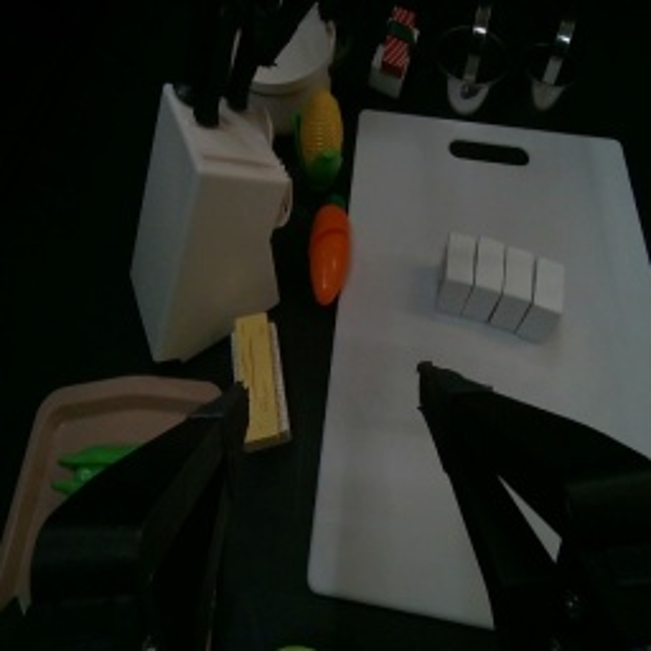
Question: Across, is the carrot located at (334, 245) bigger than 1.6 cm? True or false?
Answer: True

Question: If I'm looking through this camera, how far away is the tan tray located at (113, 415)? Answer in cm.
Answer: Somewhere near 30.1 cm.

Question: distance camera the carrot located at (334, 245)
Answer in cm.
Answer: It's 32.7 cm away.

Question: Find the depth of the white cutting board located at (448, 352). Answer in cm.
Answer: 32.0 cm, roughly.

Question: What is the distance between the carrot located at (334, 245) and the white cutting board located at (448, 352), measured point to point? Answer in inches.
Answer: 4.4 in or so.

